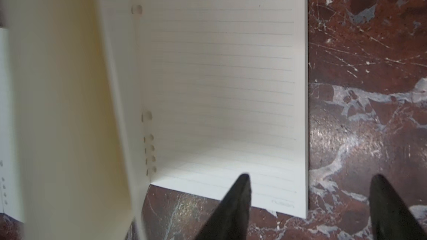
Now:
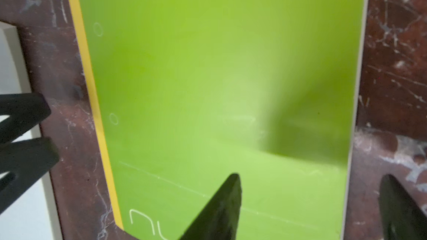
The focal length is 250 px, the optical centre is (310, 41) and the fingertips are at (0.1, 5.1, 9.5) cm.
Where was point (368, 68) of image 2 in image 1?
[312, 44]
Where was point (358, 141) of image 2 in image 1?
[311, 93]
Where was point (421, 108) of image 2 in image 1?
[343, 65]
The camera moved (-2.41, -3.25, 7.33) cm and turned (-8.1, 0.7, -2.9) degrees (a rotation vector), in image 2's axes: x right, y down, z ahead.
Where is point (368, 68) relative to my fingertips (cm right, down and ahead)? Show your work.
In image 1: (312, 44)
Lens distortion: small
Corrected for the turn = (312, 44) rotated by (8.1, -0.7, 2.9) degrees = (310, 9)
Parallax in y = 9 - 68 = -59 px
Pixels from centre = 9 - 41 = -32 px
Depth = (focal length * move down - pixels from centre * move ahead) / parallax = (250 * (-3.25) - (-32) * 7.33) / (-59) = (-812.5 - (-234.56)) / (-59) = -577.94 / (-59) = 9.8 cm
Right of the camera = (x - centre x) * depth / focal length = (368 - 310) * 9.8 / 250 = 2.3 cm
Down from the camera = (y - centre y) * depth / focal length = (68 - 41) * 9.8 / 250 = 1.1 cm
Offset = (right, down, depth) - fingertips = (2.3, 1.1, 9.8) - (0.1, 5.1, 9.5) = (2.2, -4.0, 0.3) cm
If I closed now, would that point be between the fingertips? no
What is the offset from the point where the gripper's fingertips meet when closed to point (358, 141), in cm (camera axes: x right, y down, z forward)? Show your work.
In image 1: (311, 93)
Lens distortion: small
Corrected for the turn = (311, 93) rotated by (8.1, -0.7, 2.9) degrees = (306, 57)
Parallax in y = 57 - 141 = -84 px
Pixels from centre = 57 - 41 = 16 px
Depth = (focal length * move down - pixels from centre * move ahead) / parallax = (250 * (-3.25) - 16 * 7.33) / (-84) = (-812.5 - 117.28) / (-84) = -929.78 / (-84) = 11.1 cm
Right of the camera ≈ 2.2 cm
Down from the camera ≈ 4.2 cm
Offset = (right, down, depth) - fingertips = (2.2, 4.2, 11.1) - (0.1, 5.1, 9.5) = (2.1, -0.9, 1.6) cm
If I closed now, would that point be between the fingertips? no
